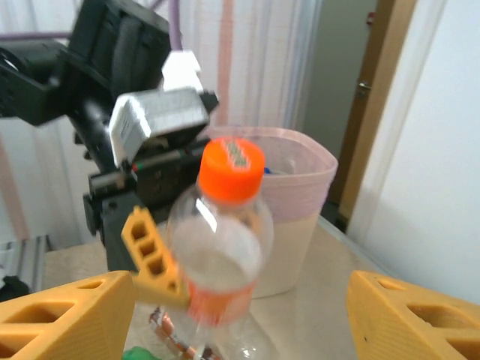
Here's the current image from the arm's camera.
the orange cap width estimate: 28 millimetres
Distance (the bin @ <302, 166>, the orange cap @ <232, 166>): 549 millimetres
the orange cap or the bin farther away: the bin
